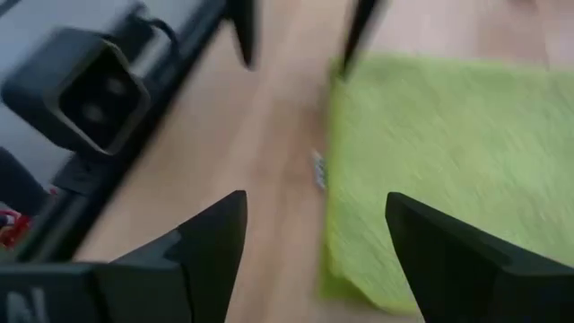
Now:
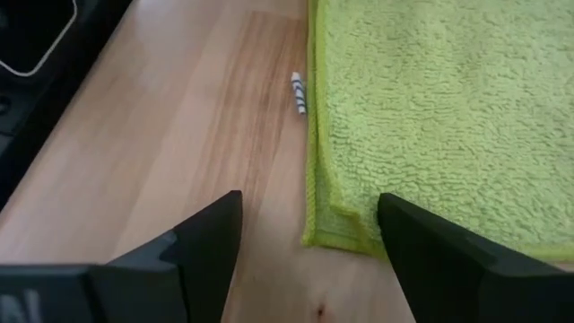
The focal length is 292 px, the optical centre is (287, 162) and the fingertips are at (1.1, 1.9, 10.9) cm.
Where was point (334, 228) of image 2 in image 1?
[342, 277]
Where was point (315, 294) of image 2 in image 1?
out of view
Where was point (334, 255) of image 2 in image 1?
[341, 300]
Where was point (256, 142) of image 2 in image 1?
[280, 209]
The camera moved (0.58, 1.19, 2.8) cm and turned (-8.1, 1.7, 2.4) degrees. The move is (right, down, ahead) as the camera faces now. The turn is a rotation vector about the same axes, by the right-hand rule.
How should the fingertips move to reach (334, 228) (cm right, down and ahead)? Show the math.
Match in image 1: (342, 277)
Lens distortion: small
With the camera's turn undone = (342, 277) rotated by (8.1, -1.7, -2.4) degrees = (335, 229)
Shift in x = 335 - 334 = 1 px, too small to triangulate
Estimated depth ≈ 11.2 cm
Right of the camera = (x - centre x) * depth / focal length = (334 - 287) * 11.2 / 292 = 1.8 cm
Down from the camera = (y - centre y) * depth / focal length = (228 - 162) * 11.2 / 292 = 2.5 cm
Offset = (right, down, depth) - fingertips = (1.8, 2.5, 11.2) - (1.1, 1.9, 10.9) = (0.7, 0.6, 0.3) cm
If I closed now, would that point be between the fingertips? yes
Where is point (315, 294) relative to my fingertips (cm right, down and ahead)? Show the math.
Match in image 1: out of view, so can't triangulate
Estimated depth ≈ 10.4 cm
Right of the camera = (x - centre x) * depth / focal length = (315 - 287) * 10.4 / 292 = 1.0 cm
Down from the camera = (y - centre y) * depth / focal length = (294 - 162) * 10.4 / 292 = 4.7 cm
Offset = (right, down, depth) - fingertips = (1.0, 4.7, 10.4) - (1.1, 1.9, 10.9) = (-0.1, 2.8, -0.5) cm
If I closed now, would that point be between the fingertips? no
